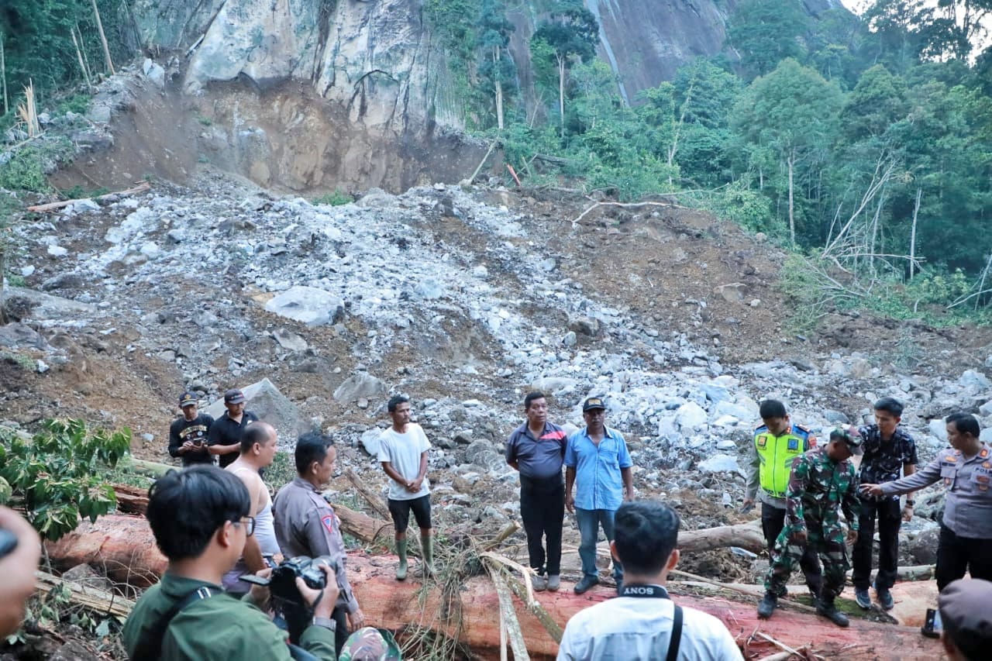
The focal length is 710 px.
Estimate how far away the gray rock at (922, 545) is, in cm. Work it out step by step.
Endpoints: (931, 527), (931, 564)
True span ≈ 28.4 cm
Apparent span = 564 − 527 = 37 px
Distance = focal length × true span / apparent span = 710 × 28.4 / 37 = 545.0 cm
